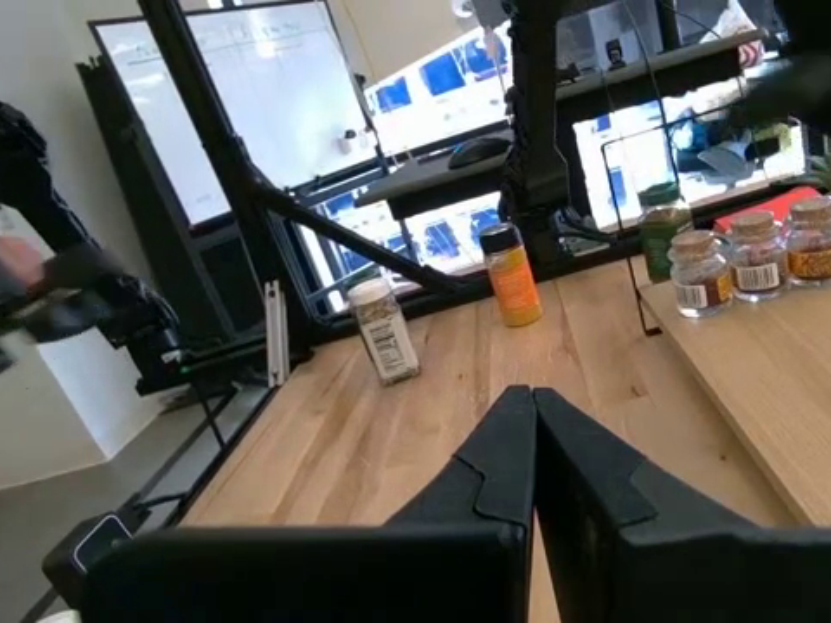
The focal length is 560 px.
the barcode seen at <759, 277> L-R distance from jaws = Right 19.5cm.
gripper advance to level with the barcode seen at <759, 277> = 30.2cm.
